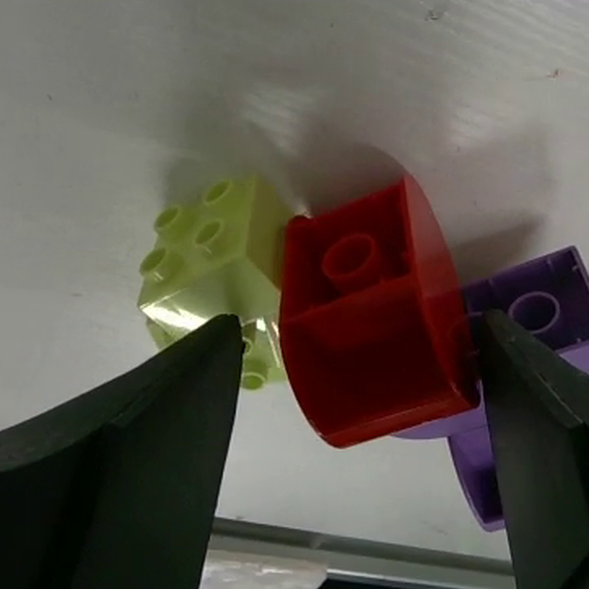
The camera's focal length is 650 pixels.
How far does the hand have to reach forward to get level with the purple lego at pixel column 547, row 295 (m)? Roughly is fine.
Around 0.01 m
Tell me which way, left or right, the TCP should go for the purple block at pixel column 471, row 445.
Right
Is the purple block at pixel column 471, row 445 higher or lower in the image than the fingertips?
Lower
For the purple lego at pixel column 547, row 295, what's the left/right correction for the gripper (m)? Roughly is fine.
Right 0.05 m
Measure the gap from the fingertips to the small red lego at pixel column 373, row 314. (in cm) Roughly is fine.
Around 2 cm
